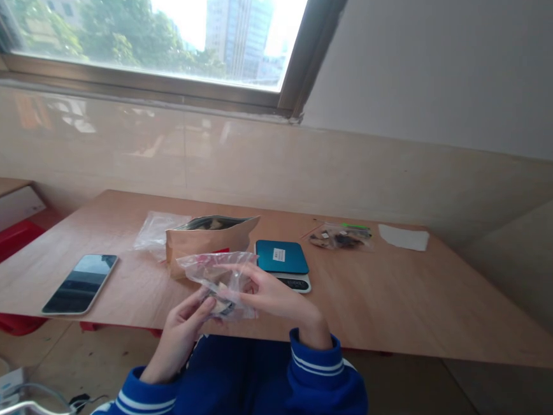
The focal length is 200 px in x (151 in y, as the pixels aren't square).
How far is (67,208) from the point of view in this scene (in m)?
0.685

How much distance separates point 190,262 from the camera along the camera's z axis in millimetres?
259

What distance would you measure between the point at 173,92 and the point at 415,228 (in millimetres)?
974

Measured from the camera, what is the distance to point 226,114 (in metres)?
0.540

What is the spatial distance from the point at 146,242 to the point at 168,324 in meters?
0.276

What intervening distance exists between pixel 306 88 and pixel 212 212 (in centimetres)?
50.9

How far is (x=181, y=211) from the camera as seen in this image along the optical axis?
634 millimetres

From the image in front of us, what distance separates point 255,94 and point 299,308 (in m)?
0.604

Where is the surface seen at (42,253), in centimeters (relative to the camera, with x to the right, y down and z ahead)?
(-54.2, 14.3, 37.6)

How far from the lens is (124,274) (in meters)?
0.394

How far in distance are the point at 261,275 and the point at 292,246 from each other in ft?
1.008

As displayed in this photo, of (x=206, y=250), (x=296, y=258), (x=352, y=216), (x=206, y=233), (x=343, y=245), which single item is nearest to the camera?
(x=206, y=233)

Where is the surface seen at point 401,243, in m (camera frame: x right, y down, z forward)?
(0.395, 0.158, 0.740)

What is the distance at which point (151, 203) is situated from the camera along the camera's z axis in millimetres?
640

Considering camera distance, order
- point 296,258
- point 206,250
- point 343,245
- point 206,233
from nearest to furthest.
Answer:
point 206,233 < point 206,250 < point 296,258 < point 343,245

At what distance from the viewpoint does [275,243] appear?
577 millimetres

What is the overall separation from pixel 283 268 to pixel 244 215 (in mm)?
312

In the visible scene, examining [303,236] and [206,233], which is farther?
[303,236]

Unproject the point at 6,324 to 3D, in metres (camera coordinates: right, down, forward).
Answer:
(-1.052, 0.613, 0.585)

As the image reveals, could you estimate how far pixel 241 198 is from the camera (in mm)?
747

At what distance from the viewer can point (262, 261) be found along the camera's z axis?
49.9 cm

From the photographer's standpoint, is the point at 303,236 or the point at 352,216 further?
the point at 352,216
